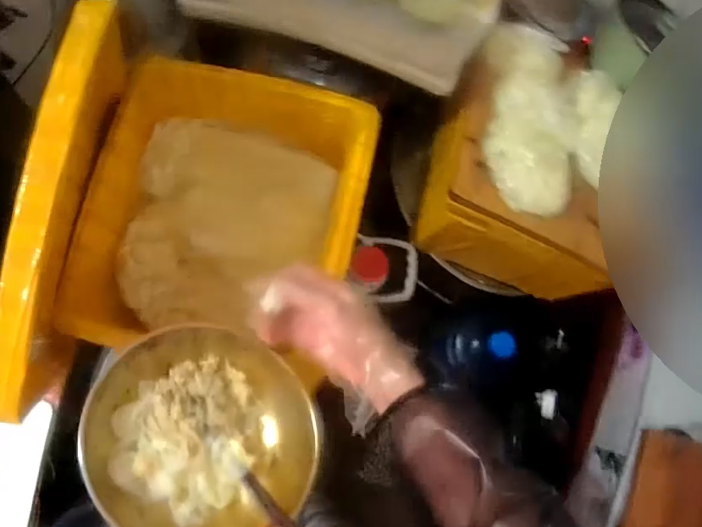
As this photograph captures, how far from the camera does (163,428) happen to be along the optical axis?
1.623ft

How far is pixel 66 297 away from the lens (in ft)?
2.082

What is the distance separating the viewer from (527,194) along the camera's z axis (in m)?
0.669

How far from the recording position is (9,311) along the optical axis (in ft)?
1.302

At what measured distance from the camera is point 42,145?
41.4cm

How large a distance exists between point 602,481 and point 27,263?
769mm

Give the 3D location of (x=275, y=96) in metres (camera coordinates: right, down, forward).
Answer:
(-0.105, -0.254, 0.749)

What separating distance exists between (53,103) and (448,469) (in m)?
0.479

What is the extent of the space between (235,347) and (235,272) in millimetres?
226

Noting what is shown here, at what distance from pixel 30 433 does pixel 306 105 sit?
0.676 meters

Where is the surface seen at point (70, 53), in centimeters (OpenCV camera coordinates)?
(-25.5, -21.7, 42.3)

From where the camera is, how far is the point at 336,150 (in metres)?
0.801

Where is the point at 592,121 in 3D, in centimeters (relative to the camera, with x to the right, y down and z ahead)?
(37.7, -23.3, 73.3)

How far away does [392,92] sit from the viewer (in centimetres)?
99.5

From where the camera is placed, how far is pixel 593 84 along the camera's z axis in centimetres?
73.1

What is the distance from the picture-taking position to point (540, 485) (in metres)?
0.399

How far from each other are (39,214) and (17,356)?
13.4 centimetres
